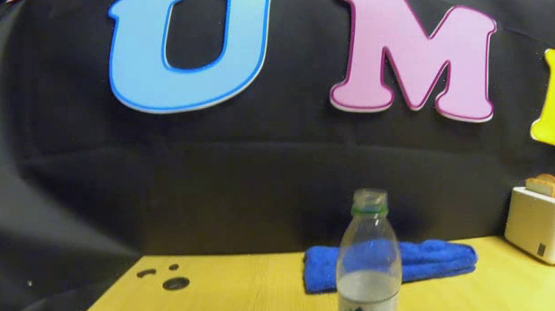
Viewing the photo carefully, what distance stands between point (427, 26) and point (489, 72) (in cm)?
17.8

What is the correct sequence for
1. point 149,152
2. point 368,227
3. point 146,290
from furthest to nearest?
point 149,152
point 146,290
point 368,227

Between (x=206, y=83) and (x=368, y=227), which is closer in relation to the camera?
(x=368, y=227)

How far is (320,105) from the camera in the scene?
501 millimetres

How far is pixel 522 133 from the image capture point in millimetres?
504

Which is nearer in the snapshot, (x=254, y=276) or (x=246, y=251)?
(x=254, y=276)

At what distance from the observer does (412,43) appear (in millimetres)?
466

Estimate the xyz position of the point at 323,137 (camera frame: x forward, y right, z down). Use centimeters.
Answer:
(51.5, 8.0, -3.8)

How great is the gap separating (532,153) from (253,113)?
2.123 ft

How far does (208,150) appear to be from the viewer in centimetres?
51.9

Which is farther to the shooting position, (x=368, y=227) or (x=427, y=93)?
(x=427, y=93)

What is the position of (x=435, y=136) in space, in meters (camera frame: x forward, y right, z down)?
(0.512, 0.301, -0.057)

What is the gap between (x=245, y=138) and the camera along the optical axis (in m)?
0.52

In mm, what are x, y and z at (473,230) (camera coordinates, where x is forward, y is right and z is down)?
(560, 464, 184)

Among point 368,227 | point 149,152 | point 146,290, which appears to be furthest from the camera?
point 149,152

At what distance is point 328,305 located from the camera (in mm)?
371

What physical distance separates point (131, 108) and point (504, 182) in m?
0.81

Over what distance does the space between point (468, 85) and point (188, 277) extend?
0.69m

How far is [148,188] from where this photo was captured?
21.04 inches

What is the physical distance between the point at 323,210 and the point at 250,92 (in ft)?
0.94

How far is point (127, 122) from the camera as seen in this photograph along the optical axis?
0.50 metres

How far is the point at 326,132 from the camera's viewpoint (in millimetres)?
512

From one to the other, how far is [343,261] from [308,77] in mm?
376
